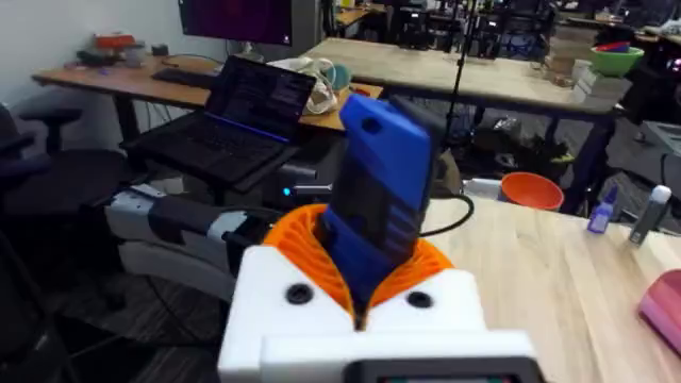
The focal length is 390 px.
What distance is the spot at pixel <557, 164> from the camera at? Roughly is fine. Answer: About 2.4 meters
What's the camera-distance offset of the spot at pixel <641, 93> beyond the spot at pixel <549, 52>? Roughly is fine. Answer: About 1.4 meters
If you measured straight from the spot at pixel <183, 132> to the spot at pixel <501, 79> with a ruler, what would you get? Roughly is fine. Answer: About 1.9 meters
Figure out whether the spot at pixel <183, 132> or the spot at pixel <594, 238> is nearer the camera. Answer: The spot at pixel <594, 238>
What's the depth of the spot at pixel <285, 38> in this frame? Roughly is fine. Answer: About 1.9 meters
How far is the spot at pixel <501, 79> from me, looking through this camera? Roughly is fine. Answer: About 2.3 meters
